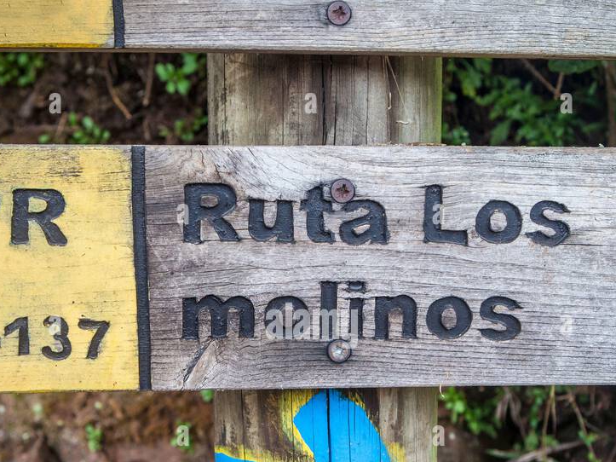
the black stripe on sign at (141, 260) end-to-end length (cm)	12
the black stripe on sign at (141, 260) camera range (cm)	43
